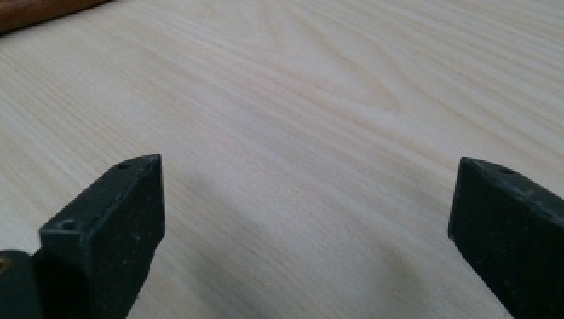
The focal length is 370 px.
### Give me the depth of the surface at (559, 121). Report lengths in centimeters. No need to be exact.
Approximately 15 centimeters.

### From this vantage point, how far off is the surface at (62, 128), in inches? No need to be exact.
Approximately 5 inches.

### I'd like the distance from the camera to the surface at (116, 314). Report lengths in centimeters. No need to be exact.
Approximately 7 centimeters.

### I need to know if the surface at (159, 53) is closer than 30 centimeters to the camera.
Yes.

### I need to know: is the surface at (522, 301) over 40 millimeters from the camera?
Yes.

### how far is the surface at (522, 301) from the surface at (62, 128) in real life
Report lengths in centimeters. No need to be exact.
Approximately 15 centimeters.

